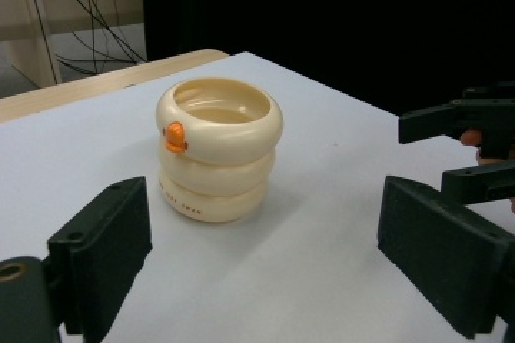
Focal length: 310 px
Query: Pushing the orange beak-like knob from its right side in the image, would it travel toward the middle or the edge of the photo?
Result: the edge
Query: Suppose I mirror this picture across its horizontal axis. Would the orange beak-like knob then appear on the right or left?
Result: left
